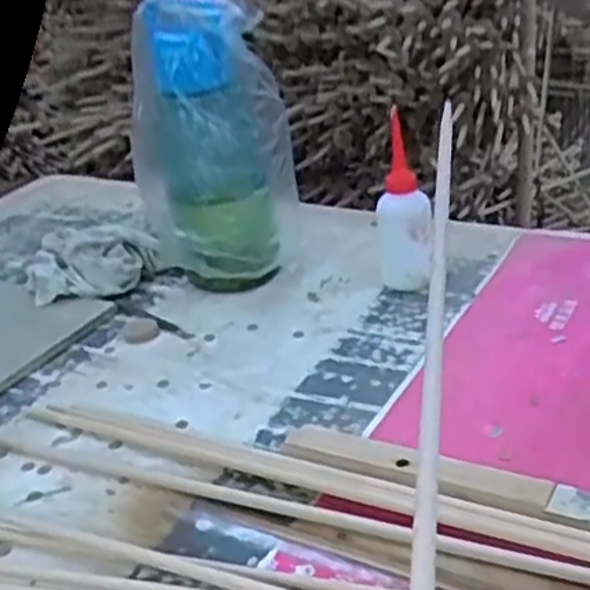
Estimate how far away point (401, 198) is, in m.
0.83
